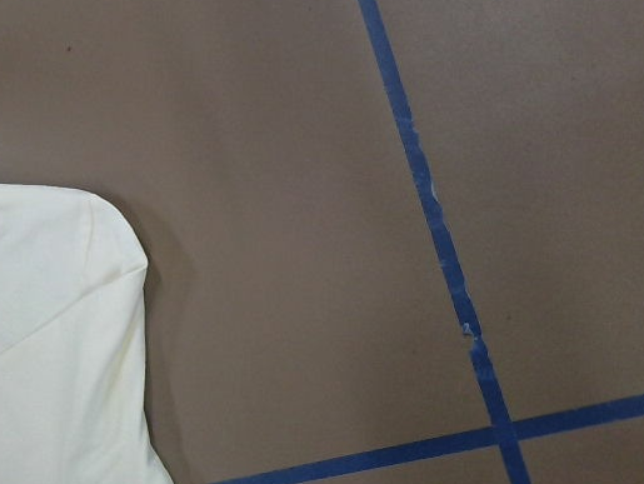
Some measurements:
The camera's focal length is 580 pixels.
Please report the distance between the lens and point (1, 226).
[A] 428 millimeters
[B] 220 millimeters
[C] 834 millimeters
[A]
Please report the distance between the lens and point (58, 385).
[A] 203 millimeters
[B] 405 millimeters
[B]
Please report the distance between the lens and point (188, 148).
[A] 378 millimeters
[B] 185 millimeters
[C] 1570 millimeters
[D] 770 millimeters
[A]
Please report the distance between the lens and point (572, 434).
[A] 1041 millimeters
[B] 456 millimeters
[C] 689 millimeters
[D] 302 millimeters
[D]
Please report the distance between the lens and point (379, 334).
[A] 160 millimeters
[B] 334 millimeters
[B]
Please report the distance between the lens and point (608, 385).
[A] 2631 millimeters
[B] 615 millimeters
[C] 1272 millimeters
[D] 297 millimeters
[D]
